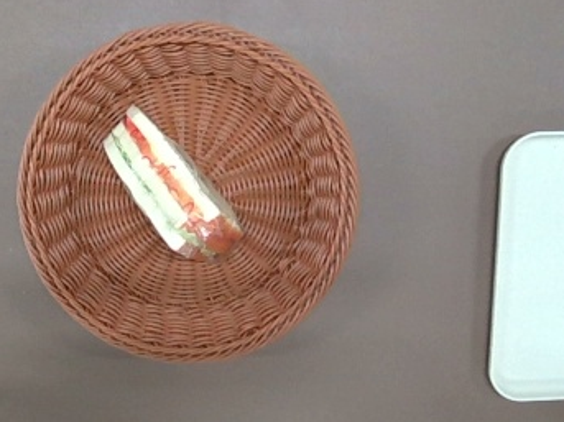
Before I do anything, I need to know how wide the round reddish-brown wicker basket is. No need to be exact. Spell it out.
Two hundred ninety millimetres.
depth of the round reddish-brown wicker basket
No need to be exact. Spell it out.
Five hundred eighty-two millimetres.
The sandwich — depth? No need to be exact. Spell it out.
Four hundred ninety-nine millimetres.
